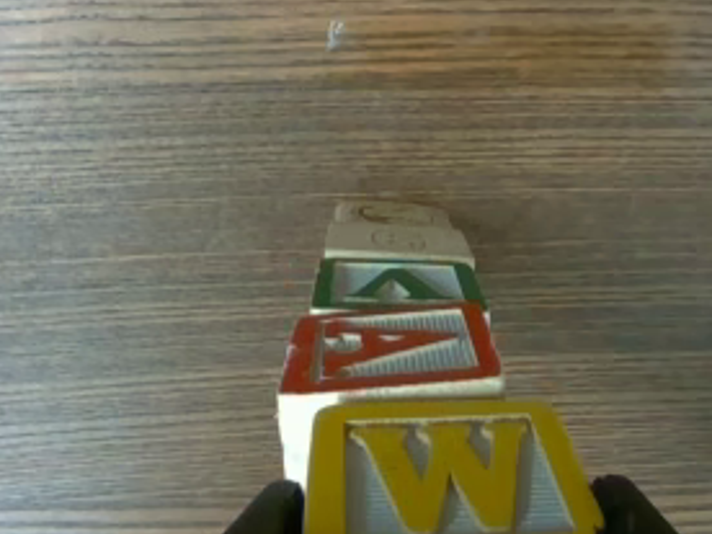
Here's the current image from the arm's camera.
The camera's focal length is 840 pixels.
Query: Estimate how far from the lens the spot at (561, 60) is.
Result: 21.0 centimeters
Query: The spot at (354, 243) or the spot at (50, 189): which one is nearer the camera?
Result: the spot at (354, 243)
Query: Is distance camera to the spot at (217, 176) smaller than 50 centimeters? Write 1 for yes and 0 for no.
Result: 1
